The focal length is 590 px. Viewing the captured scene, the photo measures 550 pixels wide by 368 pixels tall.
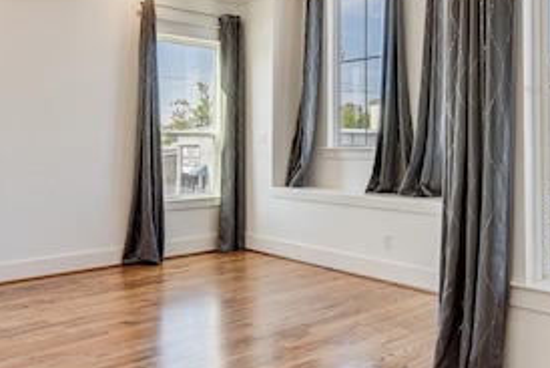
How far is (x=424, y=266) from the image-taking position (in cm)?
452

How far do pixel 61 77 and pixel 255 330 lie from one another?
9.28 feet

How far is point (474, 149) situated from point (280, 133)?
366 cm

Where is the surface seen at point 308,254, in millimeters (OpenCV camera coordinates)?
(324, 637, 5556)

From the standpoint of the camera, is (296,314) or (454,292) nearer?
(454,292)

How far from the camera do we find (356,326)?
12.1ft

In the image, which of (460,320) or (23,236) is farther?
(23,236)

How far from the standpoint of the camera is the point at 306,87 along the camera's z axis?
568cm

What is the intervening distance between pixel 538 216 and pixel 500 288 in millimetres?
341

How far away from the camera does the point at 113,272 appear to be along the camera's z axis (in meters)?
5.27

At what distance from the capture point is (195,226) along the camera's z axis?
19.8 feet

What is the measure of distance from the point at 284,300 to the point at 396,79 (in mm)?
2015

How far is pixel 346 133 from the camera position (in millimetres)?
5646

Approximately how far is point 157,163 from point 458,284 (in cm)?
357

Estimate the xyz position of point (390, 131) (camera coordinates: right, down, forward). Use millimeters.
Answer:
(976, -444, 4891)

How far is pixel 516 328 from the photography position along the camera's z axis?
7.86ft

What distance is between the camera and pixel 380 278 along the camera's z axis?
4853mm

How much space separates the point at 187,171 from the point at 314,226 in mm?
1441

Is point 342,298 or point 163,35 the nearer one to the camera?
point 342,298

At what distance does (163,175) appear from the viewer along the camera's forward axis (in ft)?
19.0

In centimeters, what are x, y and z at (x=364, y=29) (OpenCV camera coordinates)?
(85, -145, 542)

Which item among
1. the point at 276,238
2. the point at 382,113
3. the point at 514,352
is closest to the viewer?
the point at 514,352

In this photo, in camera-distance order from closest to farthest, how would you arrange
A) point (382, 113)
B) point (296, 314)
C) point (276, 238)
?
point (296, 314) → point (382, 113) → point (276, 238)
